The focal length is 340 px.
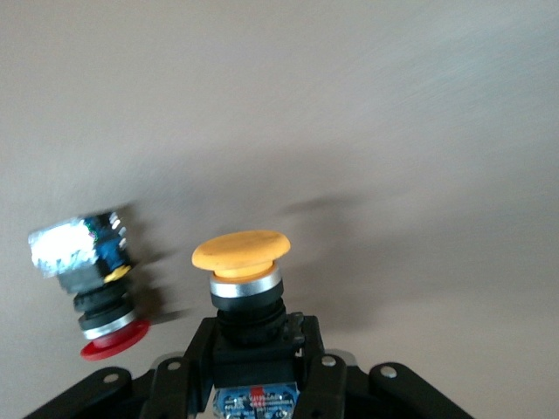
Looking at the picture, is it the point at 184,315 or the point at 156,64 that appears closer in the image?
the point at 156,64

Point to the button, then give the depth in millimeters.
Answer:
(242, 262), 120 millimeters

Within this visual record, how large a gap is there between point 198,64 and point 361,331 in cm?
17.2

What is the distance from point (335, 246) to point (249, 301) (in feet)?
0.255

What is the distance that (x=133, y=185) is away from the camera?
7.61 inches

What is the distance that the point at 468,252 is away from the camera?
0.178 meters

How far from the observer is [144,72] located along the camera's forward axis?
17.9 centimetres

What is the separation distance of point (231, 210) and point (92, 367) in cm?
14.9

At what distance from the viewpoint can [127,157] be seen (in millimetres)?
190

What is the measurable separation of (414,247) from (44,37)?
0.230 meters

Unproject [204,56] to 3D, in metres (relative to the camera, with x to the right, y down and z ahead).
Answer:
(-0.040, -0.080, 0.173)

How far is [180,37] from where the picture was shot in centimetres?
17.3

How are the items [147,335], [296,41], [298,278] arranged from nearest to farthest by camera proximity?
[296,41] < [298,278] < [147,335]

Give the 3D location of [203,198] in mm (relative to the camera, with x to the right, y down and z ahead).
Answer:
(-44, -7, 190)

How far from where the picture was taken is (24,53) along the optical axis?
0.185 meters

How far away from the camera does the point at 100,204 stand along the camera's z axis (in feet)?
0.652

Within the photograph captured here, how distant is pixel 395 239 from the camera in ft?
0.594

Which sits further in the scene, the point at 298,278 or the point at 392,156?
the point at 298,278
